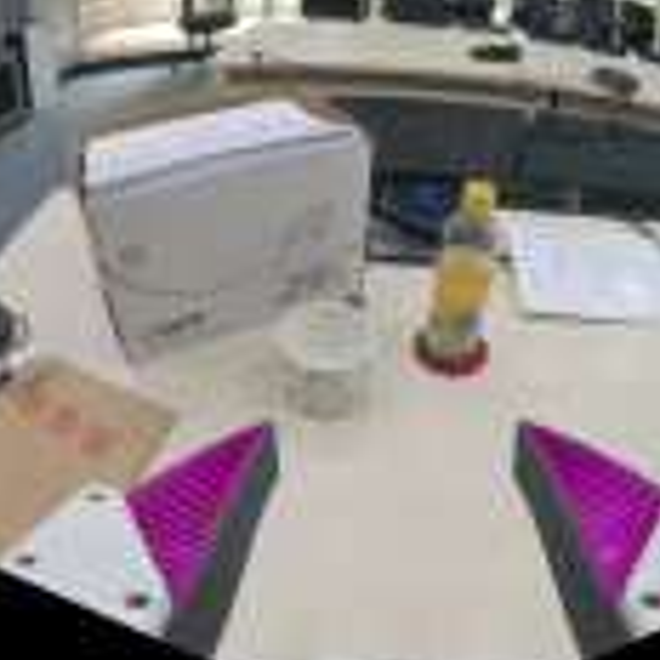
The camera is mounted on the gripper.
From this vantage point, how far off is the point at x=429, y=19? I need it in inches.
The camera is 149.5in from the point at x=429, y=19.

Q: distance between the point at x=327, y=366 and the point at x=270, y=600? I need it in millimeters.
Best guess: 222mm.

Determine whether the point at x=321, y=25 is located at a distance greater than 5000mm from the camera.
no

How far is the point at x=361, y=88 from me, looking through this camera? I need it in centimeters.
Roughly 159.8cm from the viewpoint.

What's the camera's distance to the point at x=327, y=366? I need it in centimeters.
About 45.9cm.

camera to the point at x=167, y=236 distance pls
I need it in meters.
I'd say 0.466m.

